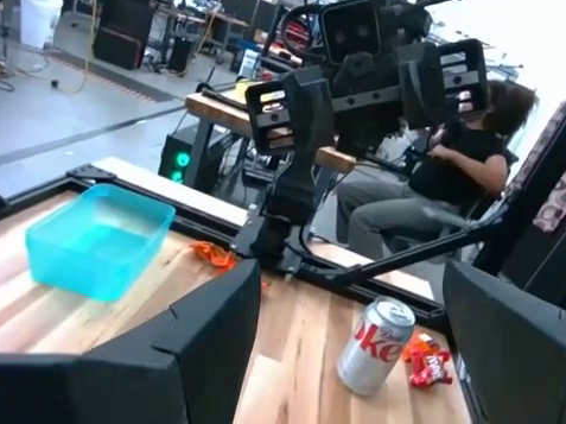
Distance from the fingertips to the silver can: fifteen inches.
